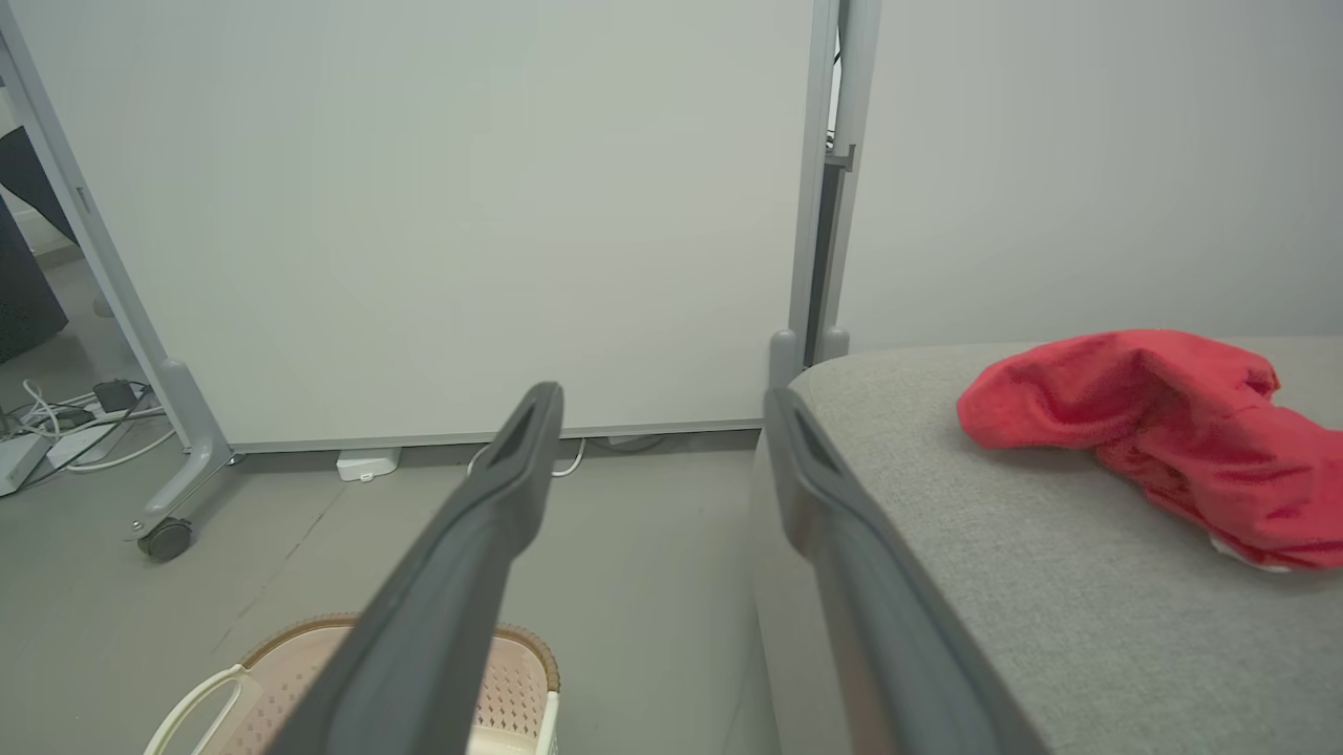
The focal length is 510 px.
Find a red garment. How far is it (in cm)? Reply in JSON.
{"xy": [1154, 396], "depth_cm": 25.7}
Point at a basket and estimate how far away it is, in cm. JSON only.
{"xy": [273, 677], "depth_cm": 44.9}
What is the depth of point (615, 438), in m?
0.942
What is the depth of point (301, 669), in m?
0.463
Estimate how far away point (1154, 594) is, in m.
0.225
